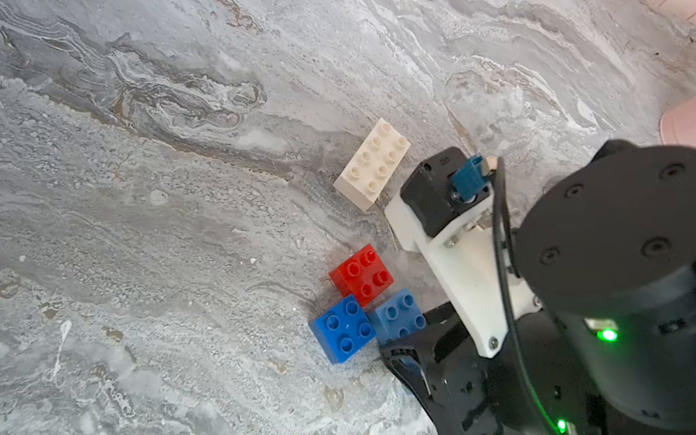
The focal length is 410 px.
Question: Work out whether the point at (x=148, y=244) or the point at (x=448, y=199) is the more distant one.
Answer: point at (x=148, y=244)

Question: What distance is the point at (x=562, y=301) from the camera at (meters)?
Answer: 0.108

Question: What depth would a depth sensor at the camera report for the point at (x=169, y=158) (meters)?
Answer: 0.282

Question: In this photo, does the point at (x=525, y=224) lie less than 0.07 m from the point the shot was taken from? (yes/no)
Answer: No

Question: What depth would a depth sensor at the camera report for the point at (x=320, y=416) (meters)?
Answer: 0.265

